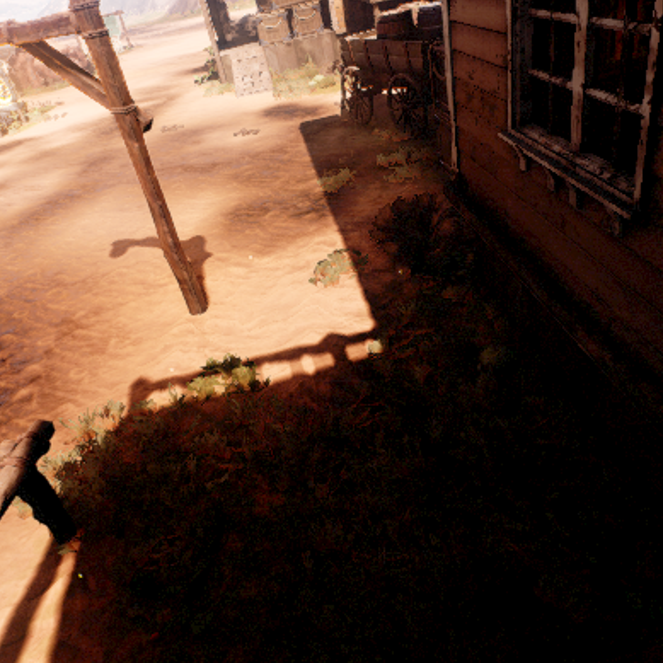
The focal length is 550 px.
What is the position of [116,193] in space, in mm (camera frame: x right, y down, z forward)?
(-4087, -2668, 10314)

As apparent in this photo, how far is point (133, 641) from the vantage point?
3.31 metres

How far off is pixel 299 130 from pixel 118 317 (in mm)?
6933

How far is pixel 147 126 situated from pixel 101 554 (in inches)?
143

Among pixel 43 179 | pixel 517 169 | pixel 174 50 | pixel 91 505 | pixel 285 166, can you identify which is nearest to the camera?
pixel 517 169

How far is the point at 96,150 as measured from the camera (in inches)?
526

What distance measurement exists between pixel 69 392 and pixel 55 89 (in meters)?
24.5

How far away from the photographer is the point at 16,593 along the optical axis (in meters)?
3.72

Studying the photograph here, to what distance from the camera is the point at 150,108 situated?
16741mm

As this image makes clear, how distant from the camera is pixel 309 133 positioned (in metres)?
11.3

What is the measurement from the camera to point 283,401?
15.5ft

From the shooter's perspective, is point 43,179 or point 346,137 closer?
point 346,137

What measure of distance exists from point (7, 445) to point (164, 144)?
35.2ft

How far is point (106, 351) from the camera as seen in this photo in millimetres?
5880

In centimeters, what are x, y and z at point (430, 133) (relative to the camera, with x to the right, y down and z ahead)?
(176, -352, 939)

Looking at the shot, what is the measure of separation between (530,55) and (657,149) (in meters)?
1.36

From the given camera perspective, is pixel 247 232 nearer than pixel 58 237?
Yes

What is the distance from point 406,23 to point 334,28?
28.0ft

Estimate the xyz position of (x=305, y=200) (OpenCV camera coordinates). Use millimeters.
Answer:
(-386, -2050, 8294)

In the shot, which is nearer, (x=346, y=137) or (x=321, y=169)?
(x=321, y=169)

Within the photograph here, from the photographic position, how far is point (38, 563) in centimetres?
389

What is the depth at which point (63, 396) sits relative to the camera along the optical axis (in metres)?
5.38

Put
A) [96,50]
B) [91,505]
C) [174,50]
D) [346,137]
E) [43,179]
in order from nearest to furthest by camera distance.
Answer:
[91,505]
[96,50]
[346,137]
[43,179]
[174,50]
